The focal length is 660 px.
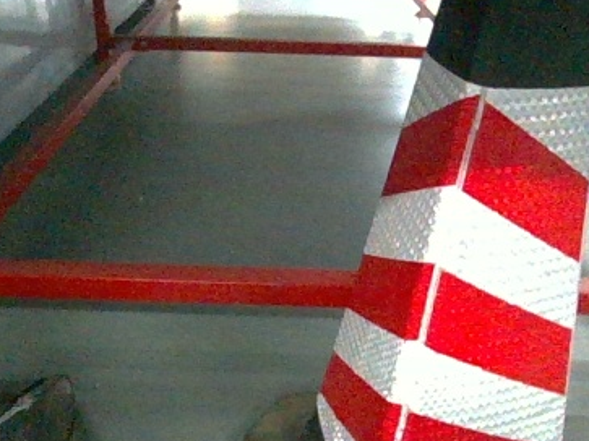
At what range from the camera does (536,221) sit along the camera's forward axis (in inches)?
19.17

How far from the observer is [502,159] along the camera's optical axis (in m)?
0.46

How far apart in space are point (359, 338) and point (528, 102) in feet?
0.87

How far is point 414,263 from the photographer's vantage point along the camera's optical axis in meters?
0.51

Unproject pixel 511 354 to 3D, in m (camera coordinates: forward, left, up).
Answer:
(0.528, -0.176, -0.109)

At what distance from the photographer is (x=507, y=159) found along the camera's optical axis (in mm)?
465

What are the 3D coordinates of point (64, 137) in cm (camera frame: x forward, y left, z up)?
(135.7, 47.5, 17.2)

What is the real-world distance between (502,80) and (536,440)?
32.4cm

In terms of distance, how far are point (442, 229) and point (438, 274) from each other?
0.04 m

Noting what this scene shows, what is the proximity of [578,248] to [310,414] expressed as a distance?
1.404 feet

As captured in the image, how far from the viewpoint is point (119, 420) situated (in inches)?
32.24

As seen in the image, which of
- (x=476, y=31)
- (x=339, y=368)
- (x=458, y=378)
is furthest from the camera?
(x=339, y=368)

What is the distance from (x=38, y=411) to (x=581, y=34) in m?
0.45

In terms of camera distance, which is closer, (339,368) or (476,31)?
(476,31)

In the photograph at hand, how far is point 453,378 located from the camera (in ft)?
1.72

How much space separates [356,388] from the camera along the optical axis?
1.999 feet

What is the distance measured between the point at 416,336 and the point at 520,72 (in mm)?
209

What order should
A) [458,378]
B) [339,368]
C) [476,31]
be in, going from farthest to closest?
[339,368] → [458,378] → [476,31]

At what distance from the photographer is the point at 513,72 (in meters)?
0.45

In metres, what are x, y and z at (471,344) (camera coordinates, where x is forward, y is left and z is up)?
(0.516, -0.140, -0.099)

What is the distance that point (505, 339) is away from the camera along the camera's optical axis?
0.52 metres

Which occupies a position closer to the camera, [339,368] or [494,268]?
[494,268]
